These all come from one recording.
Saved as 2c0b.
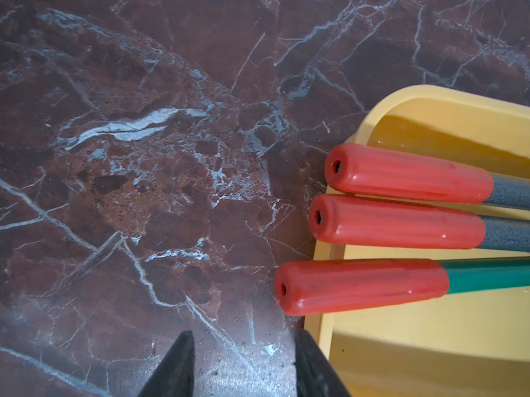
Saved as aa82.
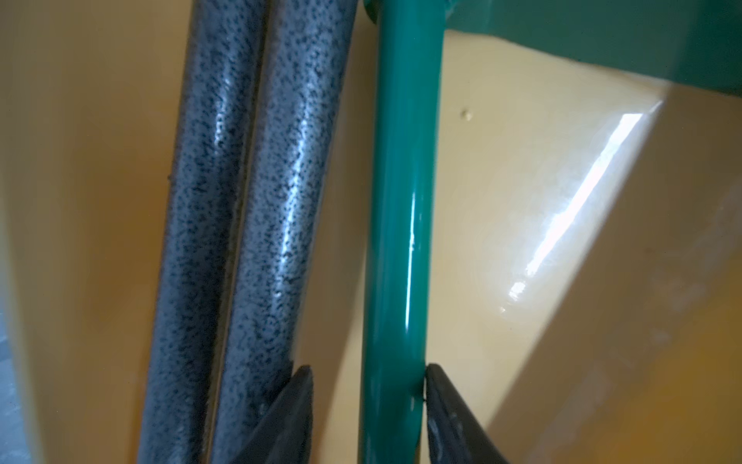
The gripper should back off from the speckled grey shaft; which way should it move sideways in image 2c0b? left
